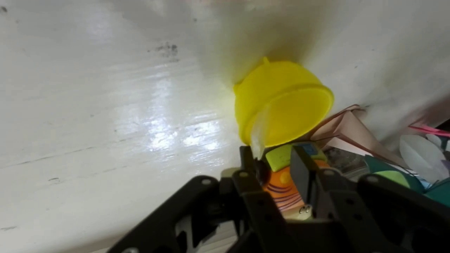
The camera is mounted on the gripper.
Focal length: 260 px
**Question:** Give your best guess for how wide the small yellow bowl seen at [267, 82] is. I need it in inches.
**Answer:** I'd put it at 2.1 inches.

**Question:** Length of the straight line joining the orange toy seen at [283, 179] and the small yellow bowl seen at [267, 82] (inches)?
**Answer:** Looks like 5.5 inches.

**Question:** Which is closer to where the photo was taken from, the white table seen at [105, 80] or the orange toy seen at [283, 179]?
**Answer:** The white table, by the look of it.

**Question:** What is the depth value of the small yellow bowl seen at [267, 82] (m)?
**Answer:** Estimated at 0.135 meters.

